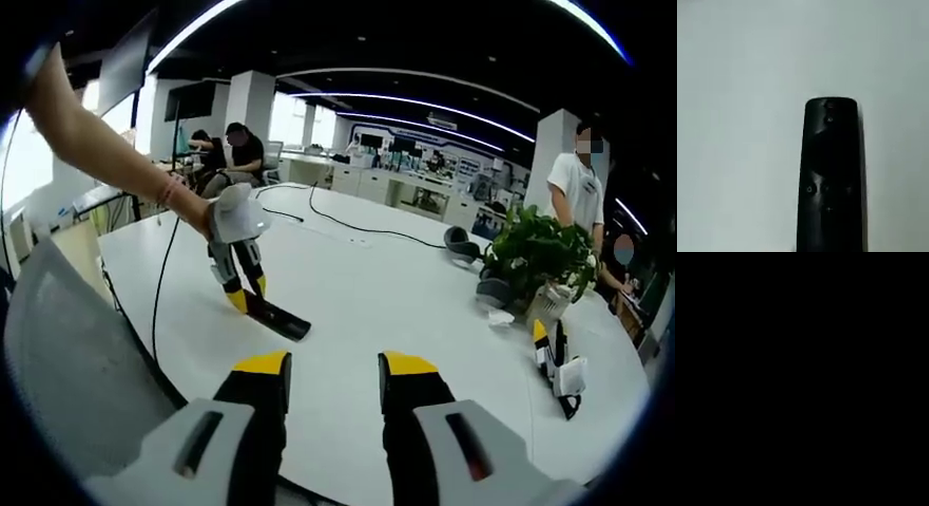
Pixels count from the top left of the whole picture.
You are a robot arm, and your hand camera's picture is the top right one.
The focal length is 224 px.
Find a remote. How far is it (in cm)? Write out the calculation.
Pixel: (828, 211)
Edge pixels: (798, 215), (865, 215)
Size in the image = 865 - 798 = 67 px
Real size: about 3.7 cm
Distance = focal length * real size / size in the image = 224 * 3.7 / 67 = 12.4 cm
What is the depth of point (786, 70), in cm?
18.6
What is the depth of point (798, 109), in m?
0.17
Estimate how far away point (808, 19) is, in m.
0.22
